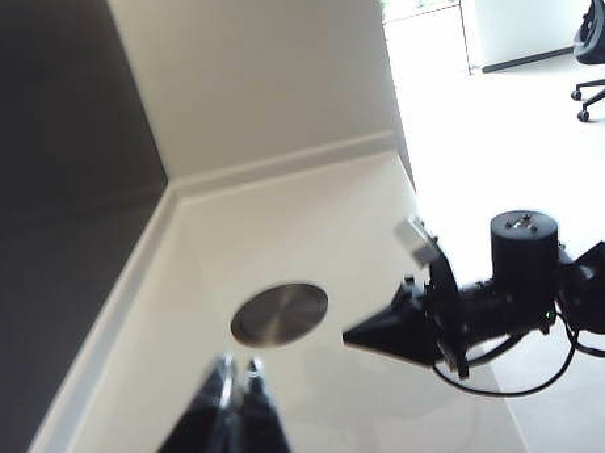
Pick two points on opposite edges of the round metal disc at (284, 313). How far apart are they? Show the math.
Physical span ≈ 16.5 cm
Edges: (232, 331), (327, 299)
Span in pixels = √((327 - 232)² + (331 - 299)²) = 100 px
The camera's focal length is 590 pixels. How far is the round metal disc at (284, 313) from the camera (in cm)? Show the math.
Distance from the camera = focal length · physical span / span in pixels = 590 · 16.5 / 100 = 97.3 cm
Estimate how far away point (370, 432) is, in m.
0.715
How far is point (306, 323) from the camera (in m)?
0.938
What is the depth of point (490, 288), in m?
0.591
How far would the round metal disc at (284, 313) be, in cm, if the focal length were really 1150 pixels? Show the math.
Distance from the camera = focal length · physical span / span in pixels = 1150 · 16.5 / 100 = 189.8 cm
